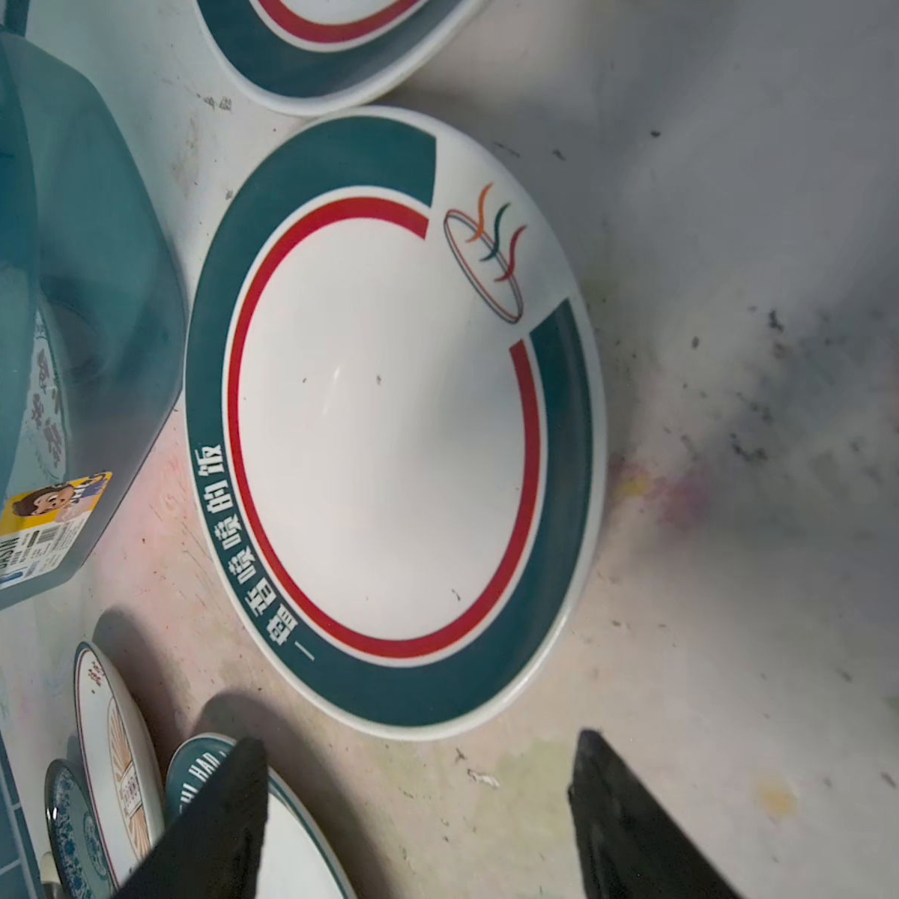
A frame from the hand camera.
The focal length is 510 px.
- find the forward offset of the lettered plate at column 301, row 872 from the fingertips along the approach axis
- 7.3 centimetres
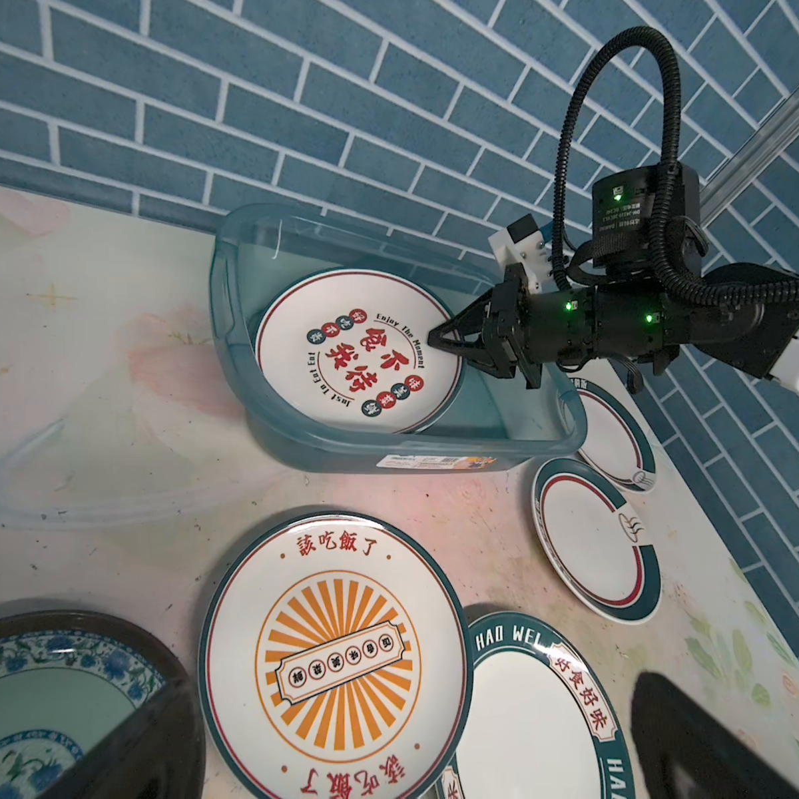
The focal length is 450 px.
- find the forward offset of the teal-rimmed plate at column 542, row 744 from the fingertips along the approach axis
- 14.5 centimetres
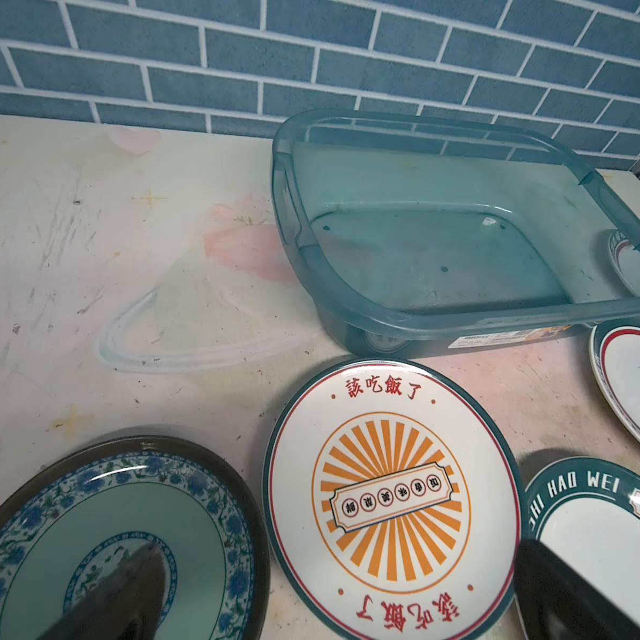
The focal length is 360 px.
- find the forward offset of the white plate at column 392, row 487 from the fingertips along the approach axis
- 12.3 centimetres
